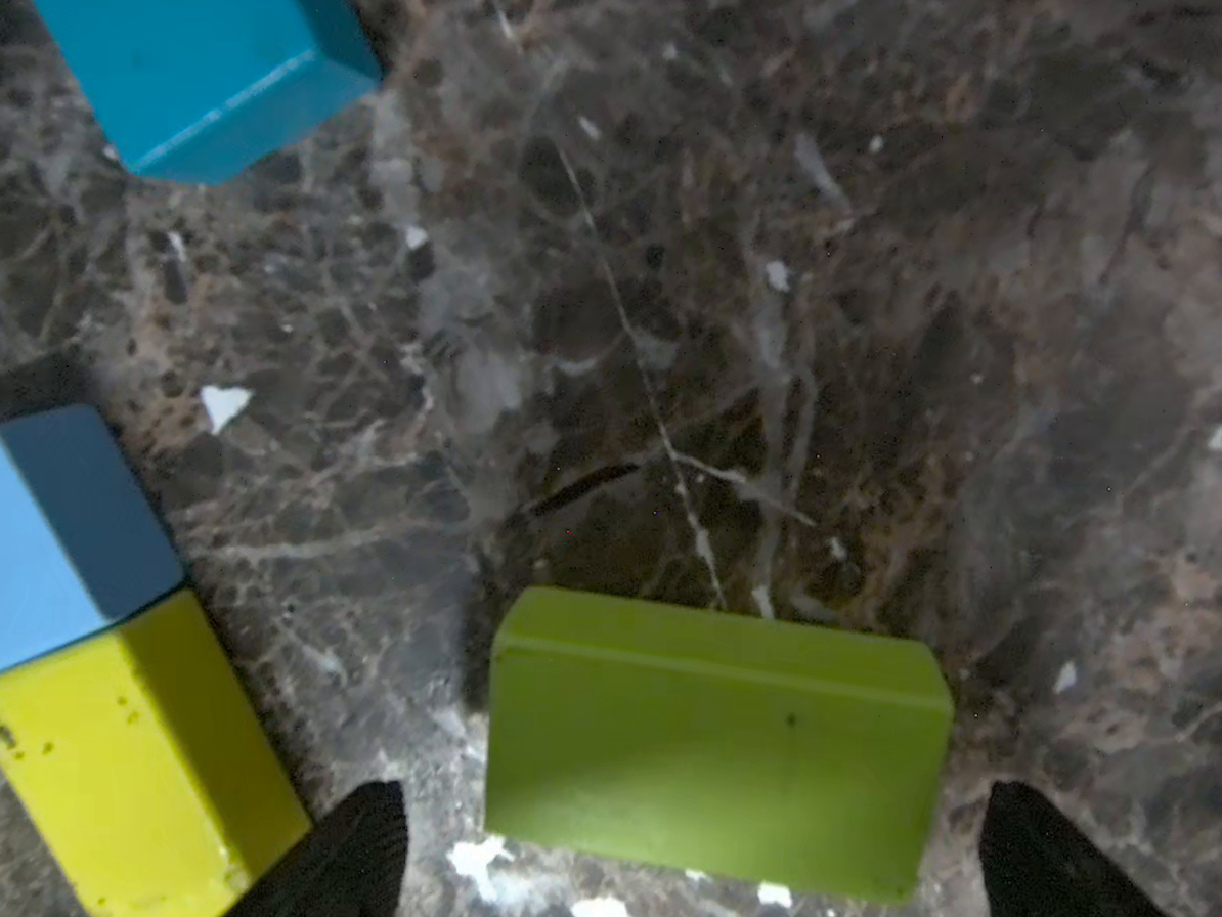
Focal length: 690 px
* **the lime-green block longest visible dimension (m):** 0.059
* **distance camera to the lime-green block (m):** 0.090
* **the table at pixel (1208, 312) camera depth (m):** 0.090
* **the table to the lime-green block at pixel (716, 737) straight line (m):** 0.082
